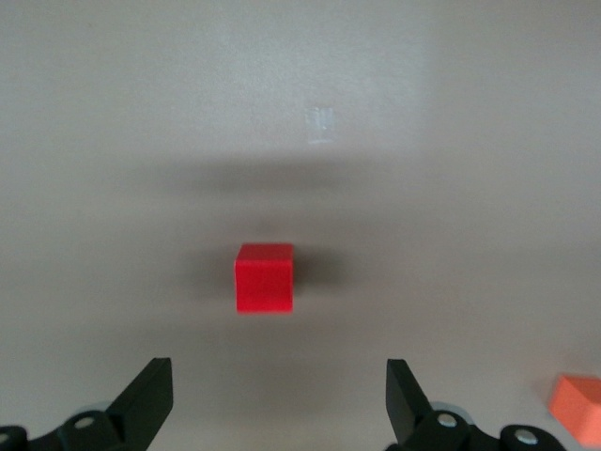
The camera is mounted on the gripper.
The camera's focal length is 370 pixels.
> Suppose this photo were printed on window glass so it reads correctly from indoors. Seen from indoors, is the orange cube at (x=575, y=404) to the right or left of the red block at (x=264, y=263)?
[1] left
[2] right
2
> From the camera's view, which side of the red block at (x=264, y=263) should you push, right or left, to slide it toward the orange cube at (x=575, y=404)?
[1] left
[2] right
1
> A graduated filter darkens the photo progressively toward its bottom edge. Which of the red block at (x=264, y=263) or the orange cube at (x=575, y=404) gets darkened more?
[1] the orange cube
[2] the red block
1
